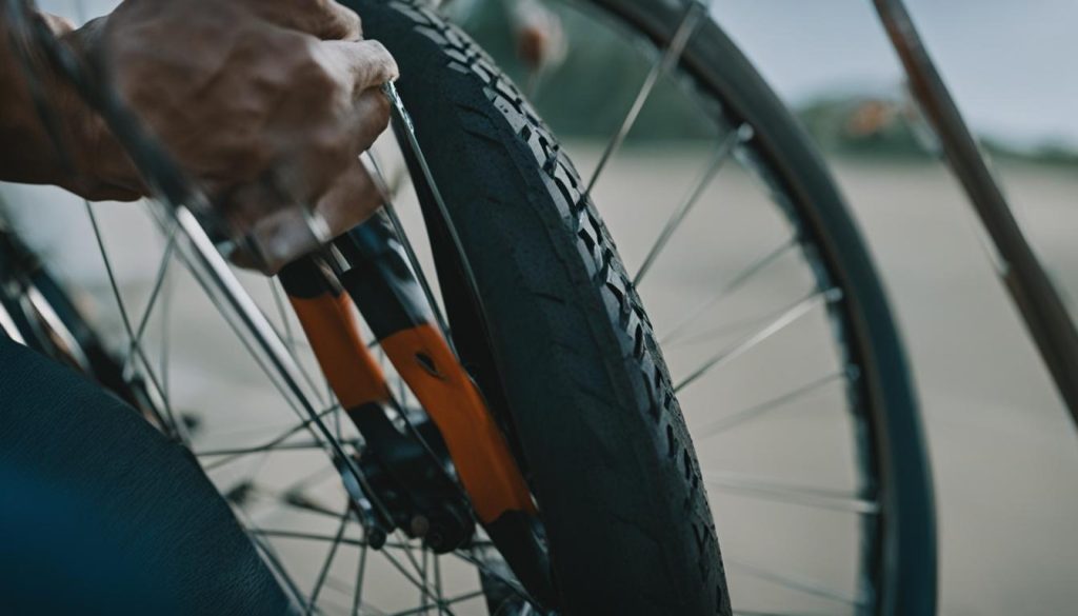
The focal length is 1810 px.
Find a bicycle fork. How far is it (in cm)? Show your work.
Position in the image: (405, 430)
Edge pixels: (327, 249), (538, 598)
Apparent size = √((538 − 327)² + (598 − 249)²) = 408 px
Real size ≈ 24.0 cm
Distance from the camera = focal length × real size / apparent size = 1810 × 24.0 / 408 = 106.5 cm
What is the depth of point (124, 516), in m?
0.997
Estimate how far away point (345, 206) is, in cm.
93.0
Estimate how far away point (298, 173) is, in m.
0.888
